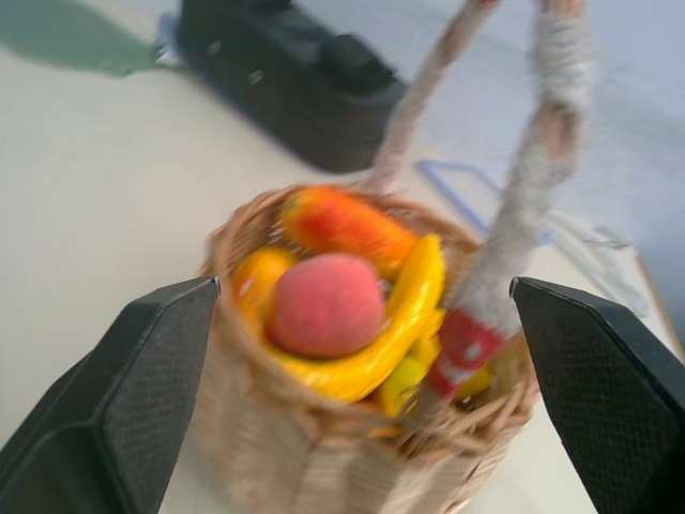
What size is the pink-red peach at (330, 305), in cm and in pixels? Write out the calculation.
Actual size ~ 5.7 cm
Endpoints: (274, 305), (382, 305)
Size in pixels = 382 - 274 = 108 px
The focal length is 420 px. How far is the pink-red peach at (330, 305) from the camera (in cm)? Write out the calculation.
Distance from the camera = focal length * actual size / size in pixels = 420 * 5.7 / 108 = 22.2 cm
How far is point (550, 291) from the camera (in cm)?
8.7
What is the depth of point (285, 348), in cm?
21.0
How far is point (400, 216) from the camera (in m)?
0.313
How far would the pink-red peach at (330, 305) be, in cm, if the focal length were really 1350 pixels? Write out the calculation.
Distance from the camera = focal length * actual size / size in pixels = 1350 * 5.7 / 108 = 71.2 cm
